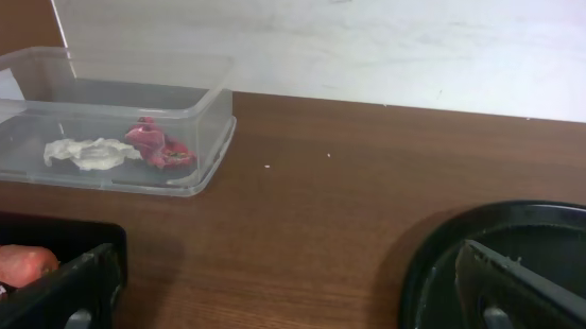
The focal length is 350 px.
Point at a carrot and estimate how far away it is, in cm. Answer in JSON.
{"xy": [15, 264], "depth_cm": 25.9}
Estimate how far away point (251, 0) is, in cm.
57.1
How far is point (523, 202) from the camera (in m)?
0.361
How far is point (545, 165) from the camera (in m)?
0.462
